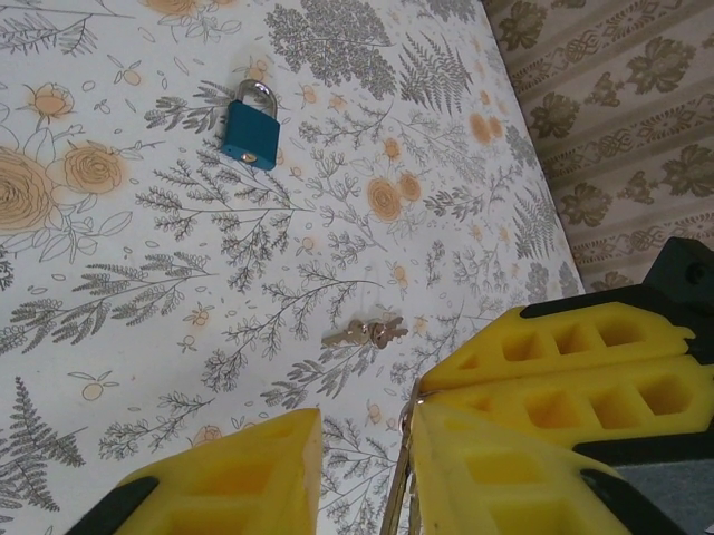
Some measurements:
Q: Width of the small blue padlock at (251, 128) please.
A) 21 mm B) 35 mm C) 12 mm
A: B)
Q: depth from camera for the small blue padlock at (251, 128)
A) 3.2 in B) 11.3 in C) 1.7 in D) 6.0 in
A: B)
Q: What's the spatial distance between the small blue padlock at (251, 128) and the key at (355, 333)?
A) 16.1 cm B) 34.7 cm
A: A)
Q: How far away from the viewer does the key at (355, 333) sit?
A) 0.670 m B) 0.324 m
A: B)
